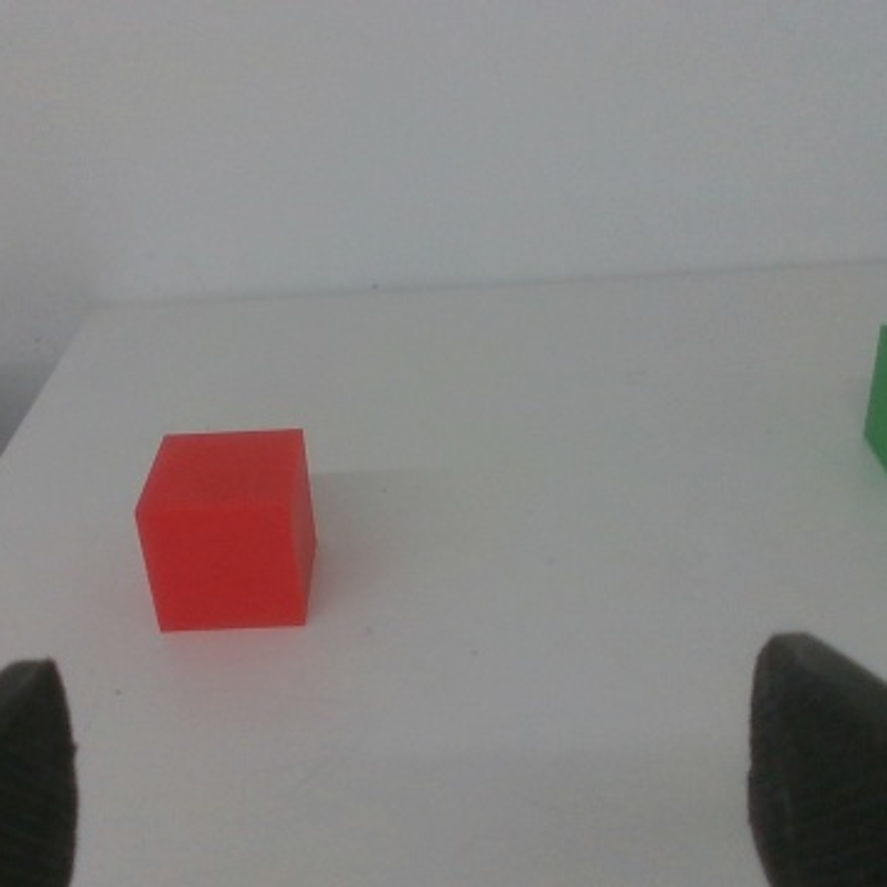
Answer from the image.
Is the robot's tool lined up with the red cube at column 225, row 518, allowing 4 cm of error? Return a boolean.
false

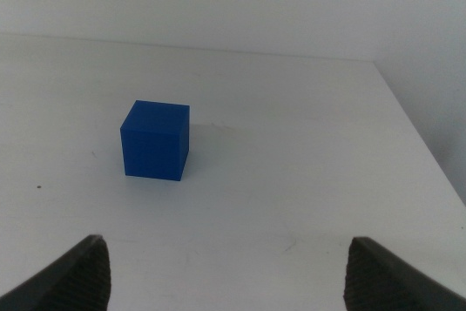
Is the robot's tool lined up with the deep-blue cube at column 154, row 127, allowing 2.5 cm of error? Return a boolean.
false

